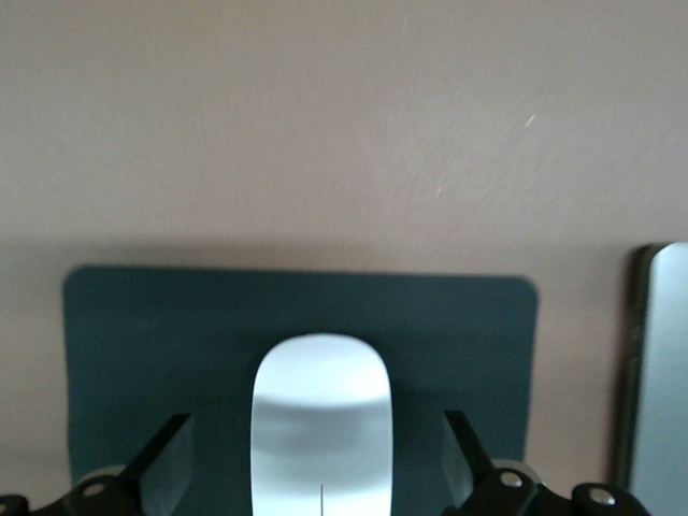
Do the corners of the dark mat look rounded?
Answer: Yes, they're rounded.
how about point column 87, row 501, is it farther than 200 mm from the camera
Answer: no
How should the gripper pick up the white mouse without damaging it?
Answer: Close the fingers gently on its two long sides and lift it without squeezing hard.
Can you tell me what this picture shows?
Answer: A white computer mouse sits on a dark mat on a beige surface, with black gripper fingers at the bottom and part of a flat, pale-topped object at the right edge.
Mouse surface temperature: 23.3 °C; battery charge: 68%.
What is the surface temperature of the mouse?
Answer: The mouse's surface temperature is 23.3 °C.
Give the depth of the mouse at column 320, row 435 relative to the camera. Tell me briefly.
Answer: About 174 mm from the camera.
